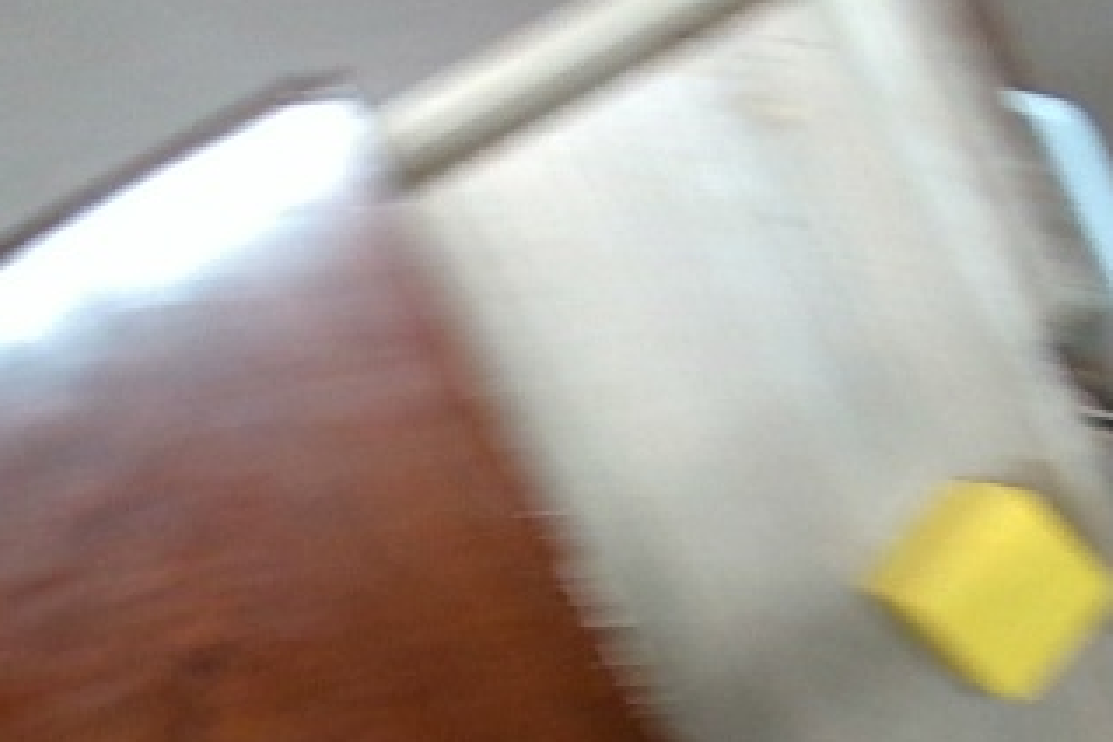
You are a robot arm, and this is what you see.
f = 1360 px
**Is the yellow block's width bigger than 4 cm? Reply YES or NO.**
YES

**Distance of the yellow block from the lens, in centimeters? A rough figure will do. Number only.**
43

